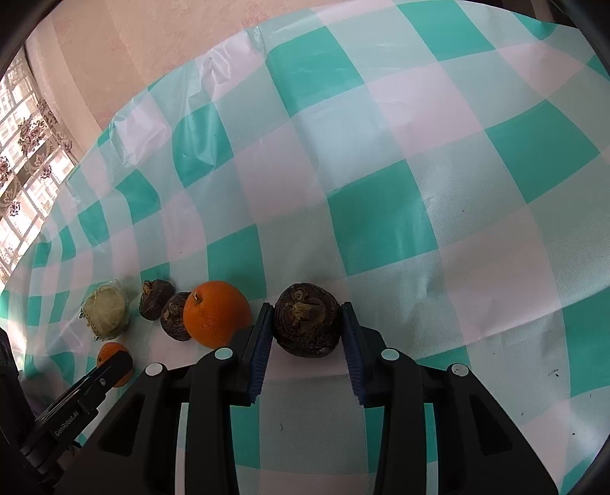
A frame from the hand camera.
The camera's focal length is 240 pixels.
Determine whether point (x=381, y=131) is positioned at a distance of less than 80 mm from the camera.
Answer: Nope.
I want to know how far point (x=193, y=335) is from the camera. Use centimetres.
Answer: 12.7 cm.
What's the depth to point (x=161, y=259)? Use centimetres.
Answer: 21.5 cm.
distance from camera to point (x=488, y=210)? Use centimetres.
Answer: 9.4 cm.
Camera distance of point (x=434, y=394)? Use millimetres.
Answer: 64 mm.
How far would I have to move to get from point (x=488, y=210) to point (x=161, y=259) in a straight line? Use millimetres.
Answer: 278 mm.
